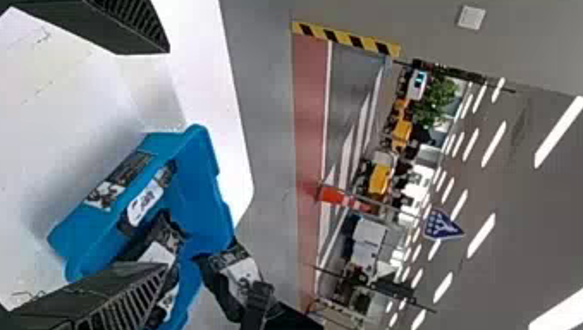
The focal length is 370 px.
Input: If you measured from the camera, would the point at (279, 103) or the point at (320, 59) be closer? Reply in plain English.
Output: The point at (279, 103), I think.
Input: What is the distance between the camera and the point at (427, 196)? Reply in plain English.
Output: That's 22.7 ft.
Input: Tell me: the point at (102, 152) or the point at (477, 270), which is nearer the camera? Reply in plain English.
Output: Looks like the point at (102, 152).
Input: Estimate, in the real 3D scene, the distance from the point at (102, 152) to the point at (320, 59). Reply in plain English.
Output: 10.8 ft
